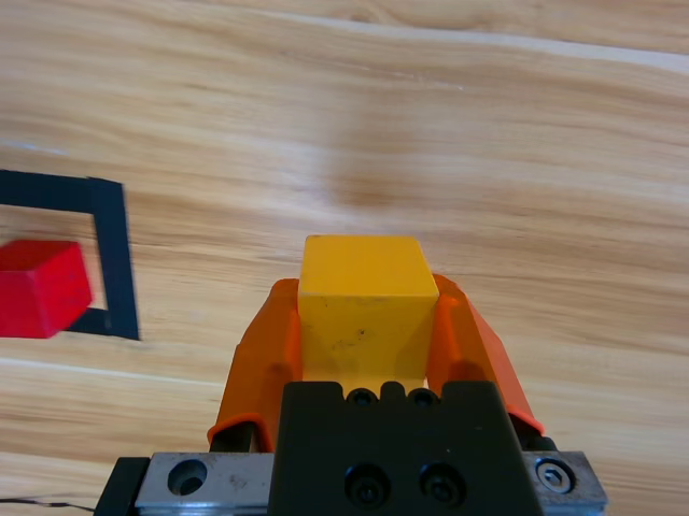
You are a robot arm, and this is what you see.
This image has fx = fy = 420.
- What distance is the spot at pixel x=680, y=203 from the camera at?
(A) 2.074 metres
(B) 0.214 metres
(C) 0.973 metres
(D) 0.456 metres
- B
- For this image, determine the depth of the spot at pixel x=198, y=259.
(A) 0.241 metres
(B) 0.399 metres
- A
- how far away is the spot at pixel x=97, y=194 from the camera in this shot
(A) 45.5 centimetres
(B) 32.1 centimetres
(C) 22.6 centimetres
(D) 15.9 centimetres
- C
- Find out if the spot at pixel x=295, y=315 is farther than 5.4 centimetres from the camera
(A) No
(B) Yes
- B
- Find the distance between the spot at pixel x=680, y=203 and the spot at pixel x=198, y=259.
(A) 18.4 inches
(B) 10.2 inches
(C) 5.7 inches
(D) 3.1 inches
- B
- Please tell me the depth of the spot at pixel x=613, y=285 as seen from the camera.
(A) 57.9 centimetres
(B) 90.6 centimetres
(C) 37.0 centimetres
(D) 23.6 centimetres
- D
